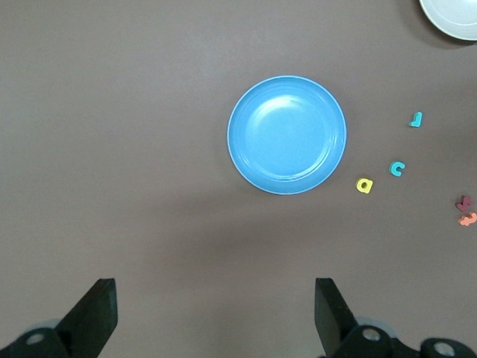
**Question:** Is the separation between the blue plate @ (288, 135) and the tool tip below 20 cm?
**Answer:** no

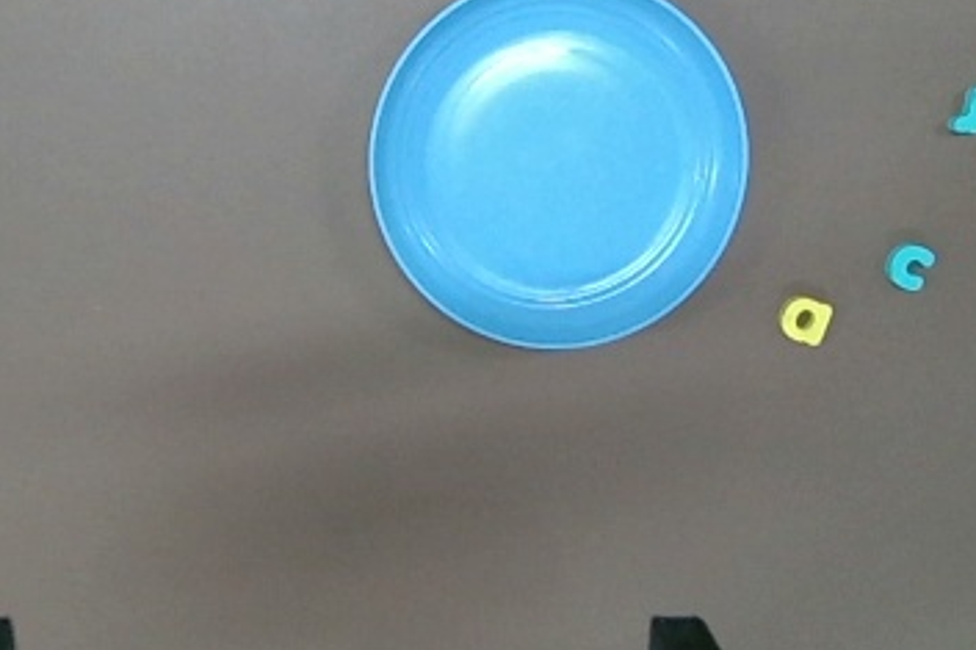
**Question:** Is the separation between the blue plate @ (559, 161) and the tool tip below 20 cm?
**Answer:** no

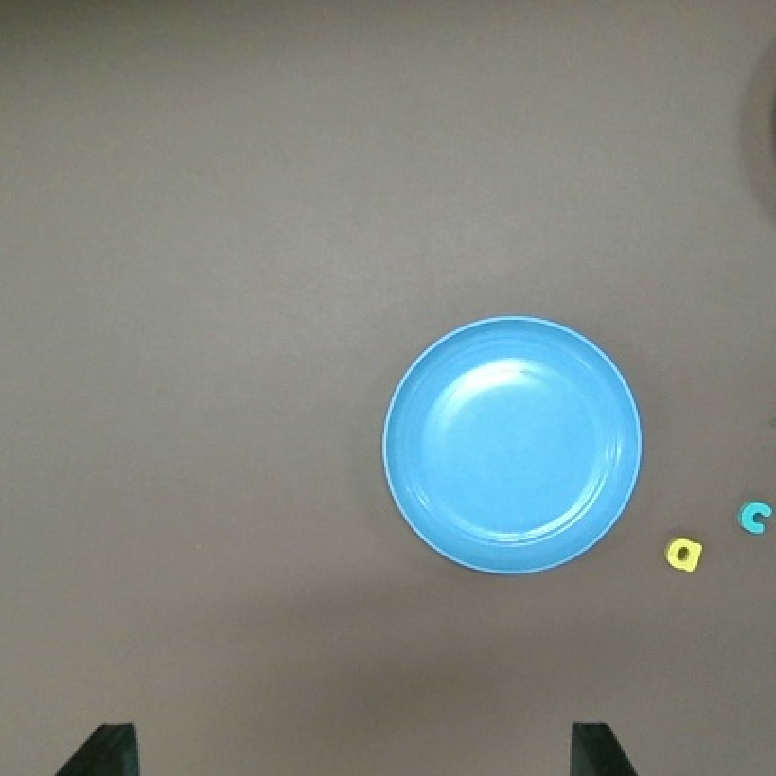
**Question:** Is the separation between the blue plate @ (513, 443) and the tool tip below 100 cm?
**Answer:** yes

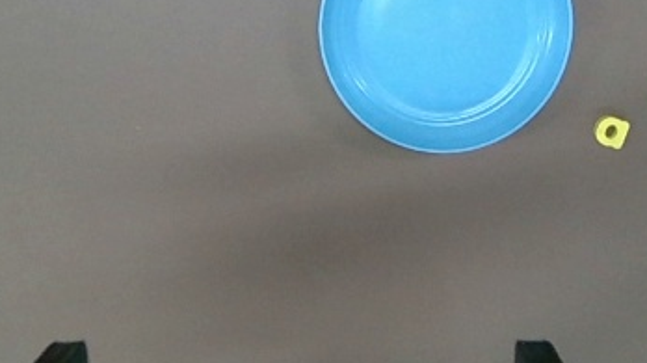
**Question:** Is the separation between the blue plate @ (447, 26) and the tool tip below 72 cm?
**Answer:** yes

